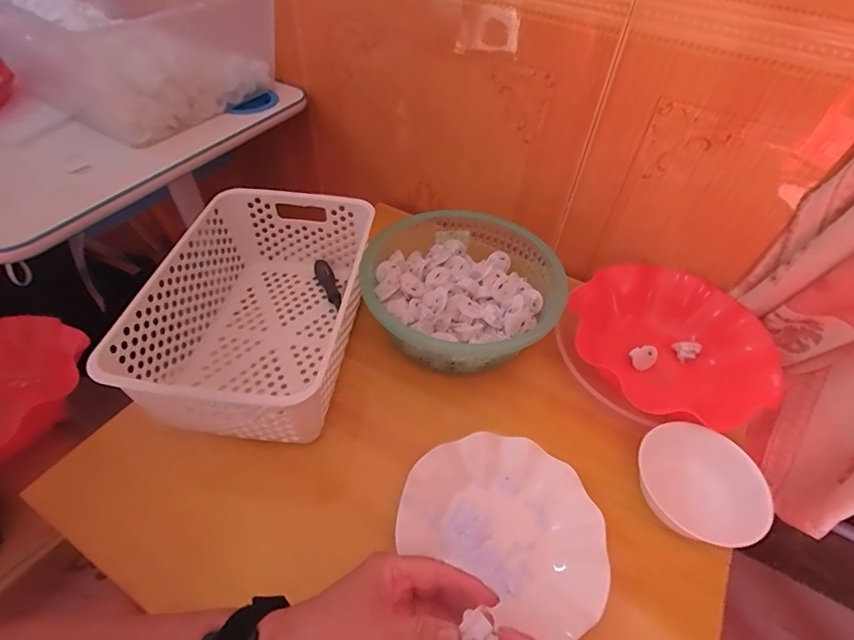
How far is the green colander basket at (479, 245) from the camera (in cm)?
57.1
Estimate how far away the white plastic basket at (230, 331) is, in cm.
53.0
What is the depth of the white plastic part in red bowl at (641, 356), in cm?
55.4
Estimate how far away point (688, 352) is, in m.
0.554
